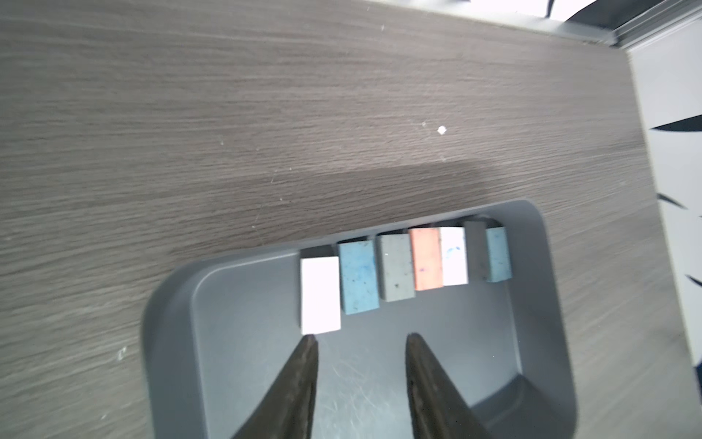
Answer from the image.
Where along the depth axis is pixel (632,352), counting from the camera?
30.8cm
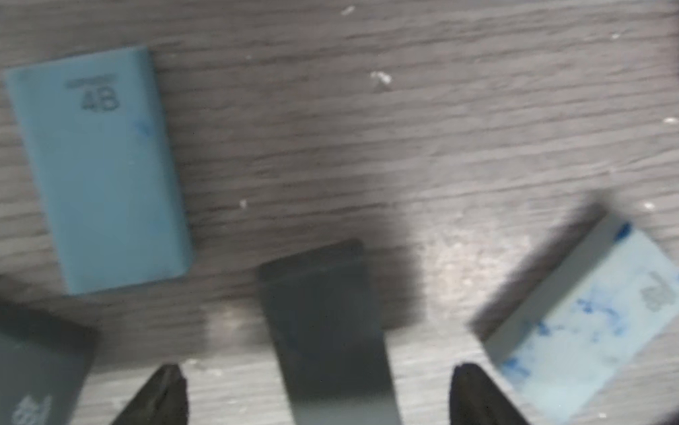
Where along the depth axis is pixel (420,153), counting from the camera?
10.1cm
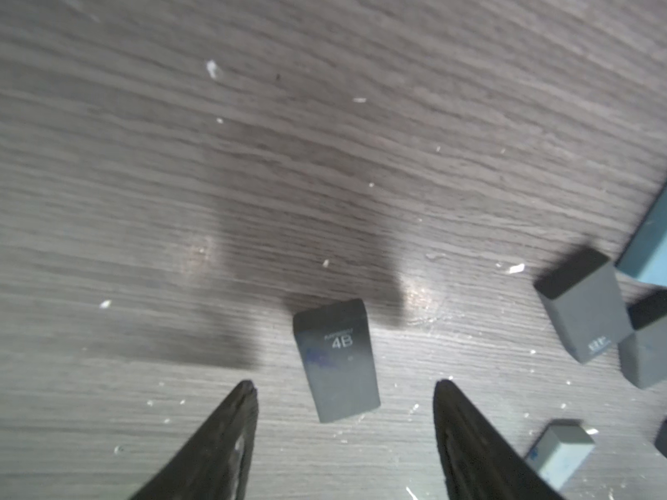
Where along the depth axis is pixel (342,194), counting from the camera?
8.2cm
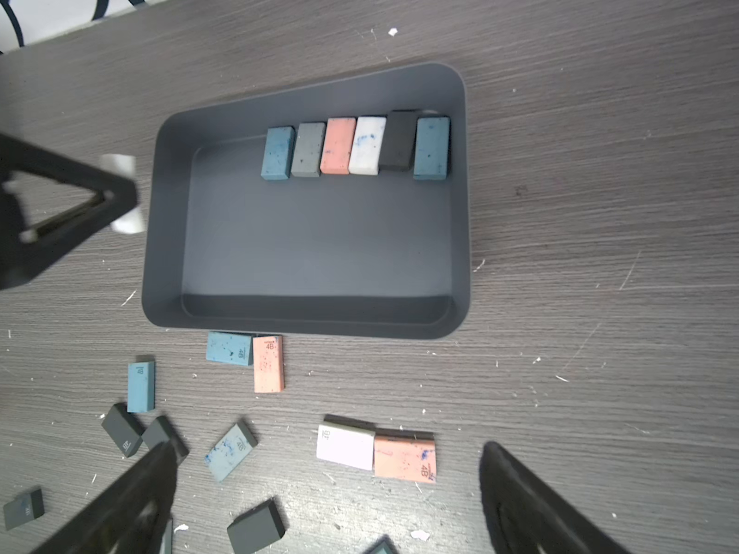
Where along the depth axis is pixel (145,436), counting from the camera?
27.6cm
